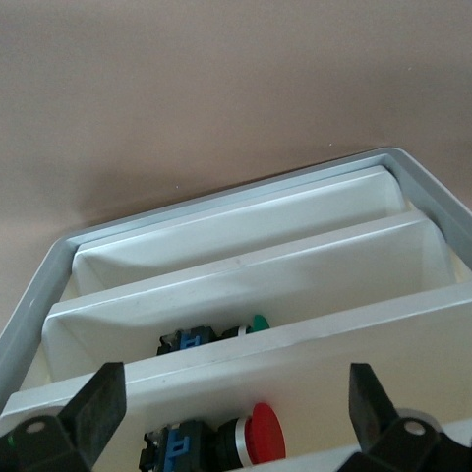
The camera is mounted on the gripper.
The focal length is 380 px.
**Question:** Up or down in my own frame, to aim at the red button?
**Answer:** down

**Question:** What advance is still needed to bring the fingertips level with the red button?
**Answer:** 29mm

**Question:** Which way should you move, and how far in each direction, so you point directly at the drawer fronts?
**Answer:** right 14mm, up 4mm

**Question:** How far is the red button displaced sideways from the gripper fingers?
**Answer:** right 9mm

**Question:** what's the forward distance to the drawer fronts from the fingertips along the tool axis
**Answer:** 22mm

